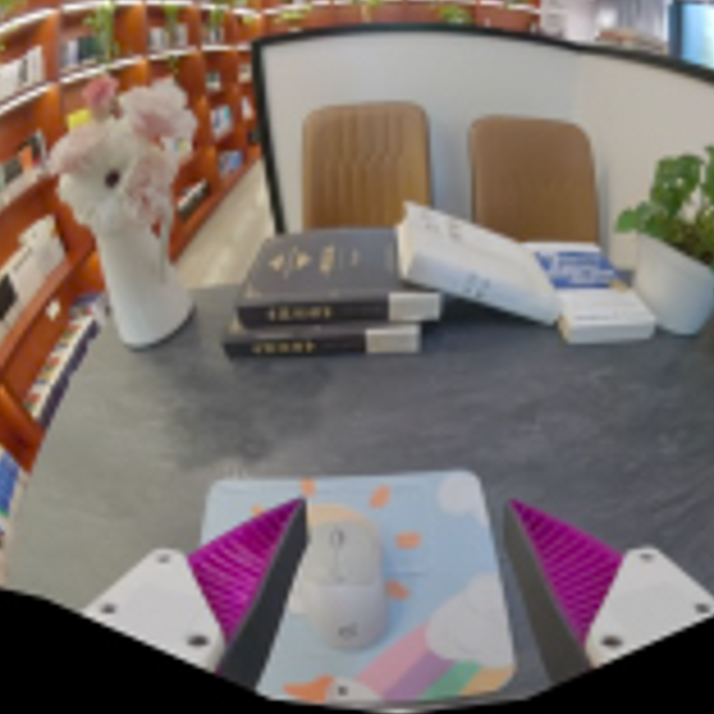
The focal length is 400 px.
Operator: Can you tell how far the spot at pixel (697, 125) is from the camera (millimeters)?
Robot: 508 millimetres
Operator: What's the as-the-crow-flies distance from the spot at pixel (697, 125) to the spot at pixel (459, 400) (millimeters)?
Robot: 851 millimetres
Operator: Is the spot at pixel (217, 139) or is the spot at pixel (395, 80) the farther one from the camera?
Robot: the spot at pixel (217, 139)
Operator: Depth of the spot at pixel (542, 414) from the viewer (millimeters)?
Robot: 380 millimetres
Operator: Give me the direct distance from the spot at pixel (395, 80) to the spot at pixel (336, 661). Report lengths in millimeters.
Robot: 1445 millimetres
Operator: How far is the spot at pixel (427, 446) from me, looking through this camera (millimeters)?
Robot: 370 millimetres
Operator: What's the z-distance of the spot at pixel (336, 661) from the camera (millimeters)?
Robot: 234 millimetres
